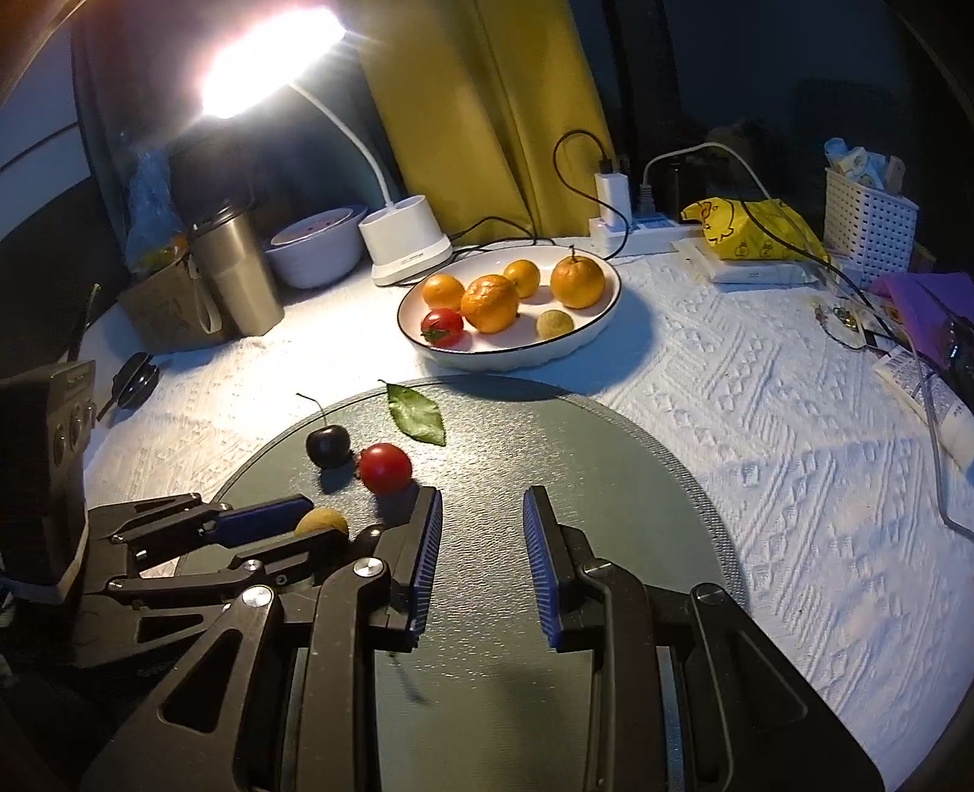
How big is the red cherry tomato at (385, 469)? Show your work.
True span ≈ 2.6 cm
Opposite edges: (385, 443), (385, 493)
Span in pixels = 493 − 443 = 50 px
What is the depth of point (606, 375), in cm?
23.1
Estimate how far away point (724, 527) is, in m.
0.14
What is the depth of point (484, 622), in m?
0.13
